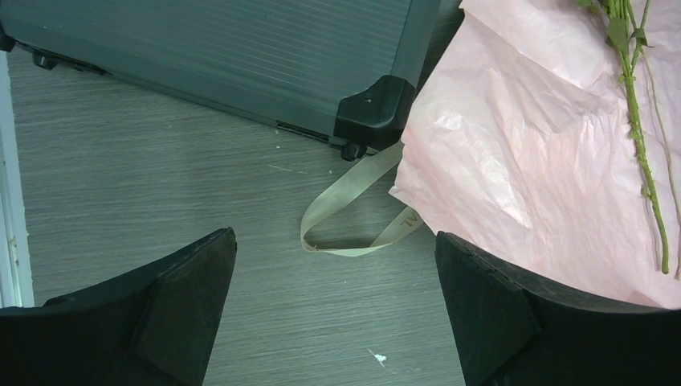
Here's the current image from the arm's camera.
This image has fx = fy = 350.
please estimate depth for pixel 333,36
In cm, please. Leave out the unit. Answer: 23.9
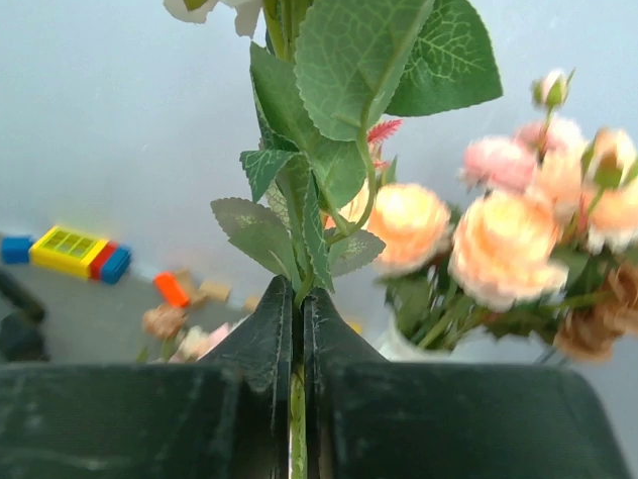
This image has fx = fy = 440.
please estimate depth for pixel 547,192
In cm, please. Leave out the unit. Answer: 27.6
